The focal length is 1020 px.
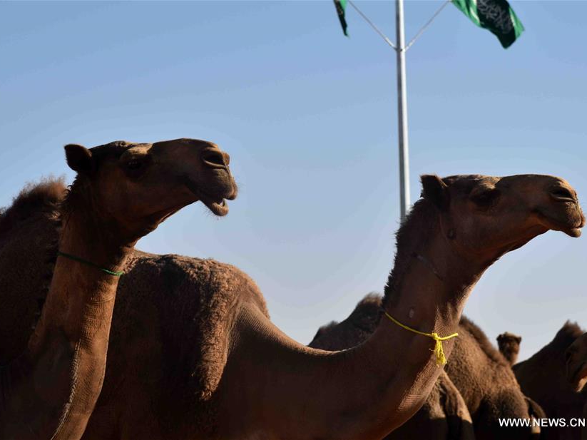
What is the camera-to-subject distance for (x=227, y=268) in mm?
7115

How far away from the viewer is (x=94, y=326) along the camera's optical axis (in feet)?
15.2

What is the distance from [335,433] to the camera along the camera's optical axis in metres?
5.92

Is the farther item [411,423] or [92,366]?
[411,423]

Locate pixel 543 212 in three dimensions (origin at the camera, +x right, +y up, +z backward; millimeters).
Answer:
(1391, 40, -5676)

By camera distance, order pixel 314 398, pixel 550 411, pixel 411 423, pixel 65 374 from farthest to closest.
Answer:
1. pixel 550 411
2. pixel 411 423
3. pixel 314 398
4. pixel 65 374

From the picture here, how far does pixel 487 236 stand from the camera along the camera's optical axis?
5.93 meters

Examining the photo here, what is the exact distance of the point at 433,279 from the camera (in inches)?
240

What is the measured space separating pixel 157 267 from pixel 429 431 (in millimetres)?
2638

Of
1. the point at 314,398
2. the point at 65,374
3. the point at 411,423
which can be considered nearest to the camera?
the point at 65,374

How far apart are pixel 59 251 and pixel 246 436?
6.70 ft

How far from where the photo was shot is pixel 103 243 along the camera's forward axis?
472cm

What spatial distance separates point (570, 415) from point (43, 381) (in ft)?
23.2

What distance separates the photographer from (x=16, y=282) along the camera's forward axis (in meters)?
6.75

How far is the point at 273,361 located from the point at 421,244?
3.87ft

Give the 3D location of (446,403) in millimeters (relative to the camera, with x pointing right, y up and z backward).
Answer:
(1227, -1474, -8187)

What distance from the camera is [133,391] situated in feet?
21.6

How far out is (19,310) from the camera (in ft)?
21.8

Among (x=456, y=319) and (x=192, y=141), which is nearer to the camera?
(x=192, y=141)

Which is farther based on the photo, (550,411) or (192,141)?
(550,411)

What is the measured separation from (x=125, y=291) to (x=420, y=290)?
206 cm

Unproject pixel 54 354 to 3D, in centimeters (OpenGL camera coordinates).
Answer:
(-108, -61, -459)

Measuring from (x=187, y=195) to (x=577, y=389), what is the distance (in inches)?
201
